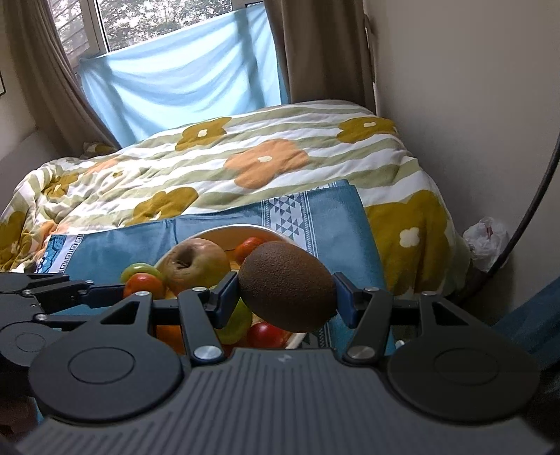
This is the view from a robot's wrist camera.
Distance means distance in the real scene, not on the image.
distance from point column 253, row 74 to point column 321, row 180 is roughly 104.7 centimeters
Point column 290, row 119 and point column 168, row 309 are 110.2 centimeters apart.
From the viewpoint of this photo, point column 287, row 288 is 12.1 centimeters away.
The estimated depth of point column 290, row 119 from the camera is 108.8 centimeters.
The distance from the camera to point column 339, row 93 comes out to 135.2 centimeters.
